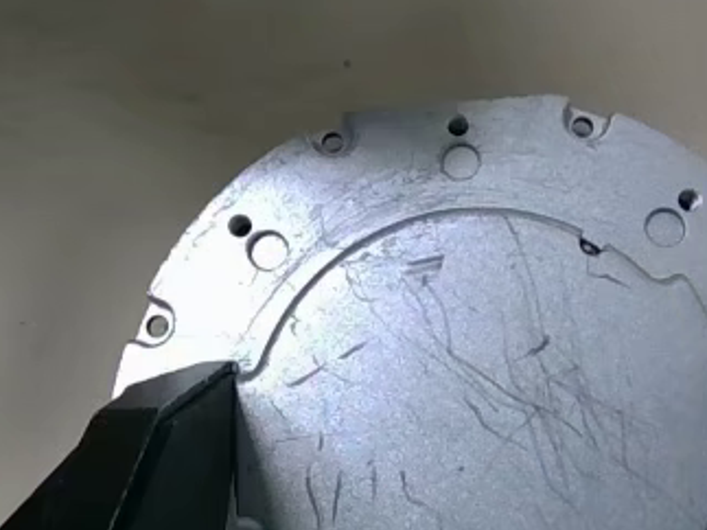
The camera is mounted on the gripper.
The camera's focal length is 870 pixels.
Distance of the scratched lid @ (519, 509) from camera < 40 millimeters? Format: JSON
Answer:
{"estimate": false}
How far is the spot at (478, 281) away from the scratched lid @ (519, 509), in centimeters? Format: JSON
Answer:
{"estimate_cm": 2.6}
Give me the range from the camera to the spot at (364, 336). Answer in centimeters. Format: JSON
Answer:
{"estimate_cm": 9.9}
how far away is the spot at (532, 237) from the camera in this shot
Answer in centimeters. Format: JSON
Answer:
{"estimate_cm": 10.1}
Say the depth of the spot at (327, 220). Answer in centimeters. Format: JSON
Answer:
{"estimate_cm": 10.3}
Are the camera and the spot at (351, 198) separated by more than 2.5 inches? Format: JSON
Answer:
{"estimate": true}
